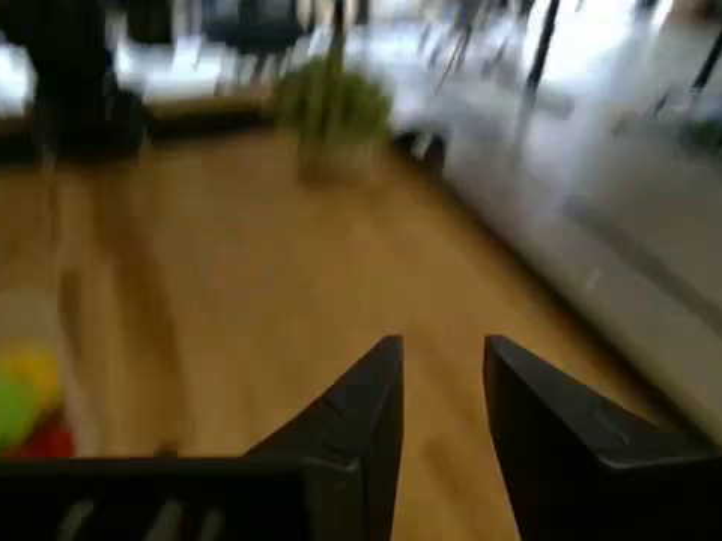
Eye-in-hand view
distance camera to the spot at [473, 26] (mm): 3488
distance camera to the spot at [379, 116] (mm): 592
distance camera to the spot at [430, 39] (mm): 3711
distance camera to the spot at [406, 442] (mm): 367
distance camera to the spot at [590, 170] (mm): 2642
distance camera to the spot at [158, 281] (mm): 497
